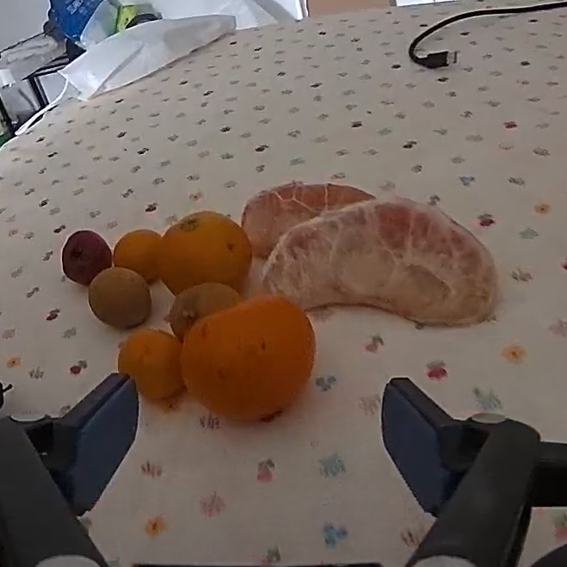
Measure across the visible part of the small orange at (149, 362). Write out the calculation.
Physical size ≈ 2.7 cm
Endpoints: (146, 328), (154, 402)
Apparent size = √((154 − 146)² + (402 − 328)²) = 74 px
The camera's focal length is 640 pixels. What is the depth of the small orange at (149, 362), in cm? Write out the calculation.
Depth = focal length × physical size ÷ apparent size = 640 × 2.7 ÷ 74 = 23.4 cm
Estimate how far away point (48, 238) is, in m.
0.354
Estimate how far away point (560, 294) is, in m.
0.213
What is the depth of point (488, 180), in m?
0.283
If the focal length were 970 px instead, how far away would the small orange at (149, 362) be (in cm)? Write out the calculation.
Depth = focal length × physical size ÷ apparent size = 970 × 2.7 ÷ 74 = 35.4 cm
